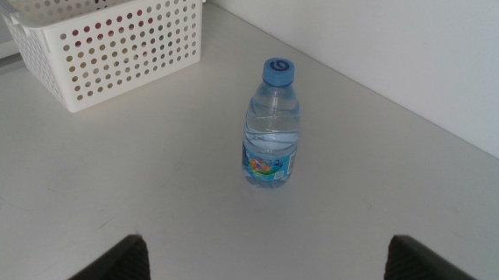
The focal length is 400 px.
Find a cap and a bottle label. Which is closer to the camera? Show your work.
Cap: pixel (278, 72), depth ≈ 39.4 cm
Bottle label: pixel (269, 169), depth ≈ 46.4 cm
Depths: 39.4 < 46.4
Closer: cap
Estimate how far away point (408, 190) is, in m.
0.52
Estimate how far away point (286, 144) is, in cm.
44.4
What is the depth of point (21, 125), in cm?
56.4
